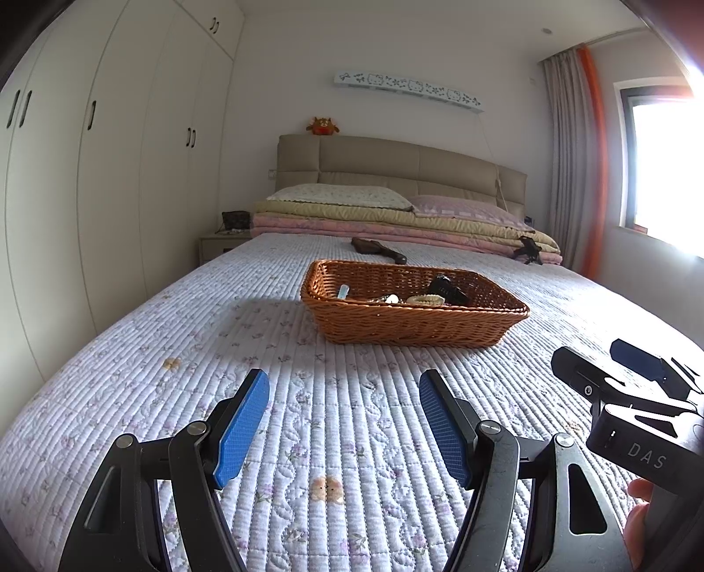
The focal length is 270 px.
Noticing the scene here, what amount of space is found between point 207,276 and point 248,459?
1.489ft

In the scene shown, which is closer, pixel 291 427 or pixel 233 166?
pixel 291 427

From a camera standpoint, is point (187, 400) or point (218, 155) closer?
point (187, 400)

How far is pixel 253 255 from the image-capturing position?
716 millimetres

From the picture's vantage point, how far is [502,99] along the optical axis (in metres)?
1.510

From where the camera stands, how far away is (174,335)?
0.292m

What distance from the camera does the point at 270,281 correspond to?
20.30 inches

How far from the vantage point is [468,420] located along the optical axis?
7.6 centimetres

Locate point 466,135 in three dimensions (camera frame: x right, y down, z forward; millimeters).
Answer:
(928, -1275, 1668)

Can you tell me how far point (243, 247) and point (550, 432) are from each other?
90.5 cm

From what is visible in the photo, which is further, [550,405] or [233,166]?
[233,166]

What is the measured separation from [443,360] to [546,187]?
247.2 centimetres

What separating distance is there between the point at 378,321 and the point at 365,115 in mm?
1928

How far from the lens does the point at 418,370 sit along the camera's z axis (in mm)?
273

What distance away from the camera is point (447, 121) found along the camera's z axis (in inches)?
64.28

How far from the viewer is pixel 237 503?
0.400 feet

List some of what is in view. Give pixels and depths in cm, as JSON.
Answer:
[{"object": "quilted bedspread", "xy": [308, 418], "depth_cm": 20.3}, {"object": "wicker basket", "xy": [414, 308], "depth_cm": 27.3}]

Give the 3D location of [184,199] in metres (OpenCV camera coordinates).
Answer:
(-1.000, -0.626, 1.381)
